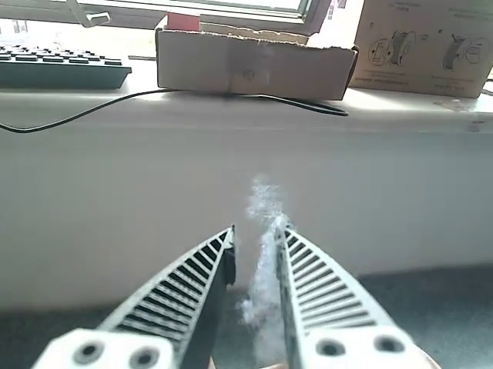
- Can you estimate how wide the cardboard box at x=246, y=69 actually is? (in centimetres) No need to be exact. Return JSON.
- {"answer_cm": 5}
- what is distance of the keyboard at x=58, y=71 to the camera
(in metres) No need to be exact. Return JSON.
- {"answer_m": 0.29}
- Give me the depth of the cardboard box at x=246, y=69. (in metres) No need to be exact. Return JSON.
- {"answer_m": 0.31}
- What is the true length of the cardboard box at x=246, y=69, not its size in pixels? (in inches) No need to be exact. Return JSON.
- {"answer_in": 7}
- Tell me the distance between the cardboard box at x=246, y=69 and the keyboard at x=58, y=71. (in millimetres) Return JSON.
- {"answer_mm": 159}
